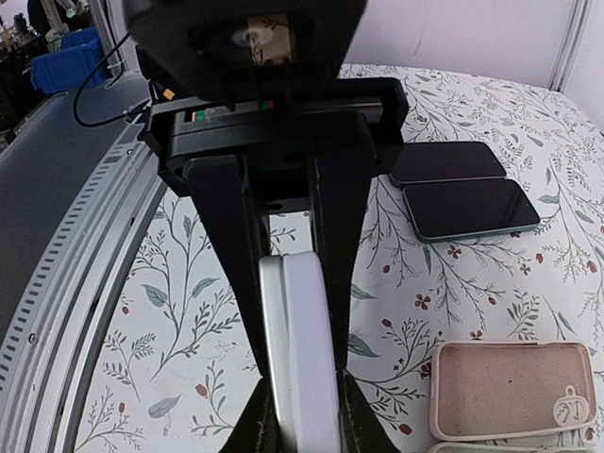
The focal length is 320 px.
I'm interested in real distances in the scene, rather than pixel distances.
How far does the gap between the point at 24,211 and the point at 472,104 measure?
0.70 metres

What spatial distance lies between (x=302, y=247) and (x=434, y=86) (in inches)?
15.53

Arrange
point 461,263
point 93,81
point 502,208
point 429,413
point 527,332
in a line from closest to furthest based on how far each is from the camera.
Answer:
1. point 429,413
2. point 527,332
3. point 461,263
4. point 502,208
5. point 93,81

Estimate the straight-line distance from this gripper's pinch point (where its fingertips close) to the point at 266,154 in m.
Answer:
0.08

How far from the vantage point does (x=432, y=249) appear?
0.904 ft

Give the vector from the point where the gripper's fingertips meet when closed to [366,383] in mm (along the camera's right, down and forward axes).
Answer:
(43, 60, 112)

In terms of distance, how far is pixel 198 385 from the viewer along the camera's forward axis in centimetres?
20.9

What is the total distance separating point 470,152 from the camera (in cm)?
34.9

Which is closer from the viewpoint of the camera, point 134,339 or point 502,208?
point 134,339

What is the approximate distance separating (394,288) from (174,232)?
0.702ft

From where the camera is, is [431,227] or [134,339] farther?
[431,227]

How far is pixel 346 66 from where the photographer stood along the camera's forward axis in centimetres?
54.2

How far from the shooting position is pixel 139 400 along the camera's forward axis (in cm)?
19.8

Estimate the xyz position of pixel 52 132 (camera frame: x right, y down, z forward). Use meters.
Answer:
(-0.502, -0.183, 0.489)

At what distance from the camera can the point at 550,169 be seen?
0.34m

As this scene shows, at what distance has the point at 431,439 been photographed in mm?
174

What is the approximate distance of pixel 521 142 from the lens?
0.38 metres

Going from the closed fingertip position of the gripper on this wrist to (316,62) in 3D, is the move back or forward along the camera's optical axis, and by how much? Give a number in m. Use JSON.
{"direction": "back", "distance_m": 0.022}

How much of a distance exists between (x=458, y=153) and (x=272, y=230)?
0.24 m

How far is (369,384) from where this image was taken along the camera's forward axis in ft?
0.67

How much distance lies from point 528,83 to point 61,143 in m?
0.98

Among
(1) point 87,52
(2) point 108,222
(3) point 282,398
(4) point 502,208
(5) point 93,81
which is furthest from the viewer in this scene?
(5) point 93,81

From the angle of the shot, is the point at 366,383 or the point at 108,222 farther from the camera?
the point at 108,222

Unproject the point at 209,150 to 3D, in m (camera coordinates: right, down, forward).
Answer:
(-0.030, -0.024, 0.100)

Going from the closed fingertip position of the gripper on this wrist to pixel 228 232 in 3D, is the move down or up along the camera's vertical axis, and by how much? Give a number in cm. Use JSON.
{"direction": "up", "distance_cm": 5.0}

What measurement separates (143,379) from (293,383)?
0.663ft

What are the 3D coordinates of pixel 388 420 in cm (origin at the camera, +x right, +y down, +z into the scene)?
(5.8, 13.4, 18.6)
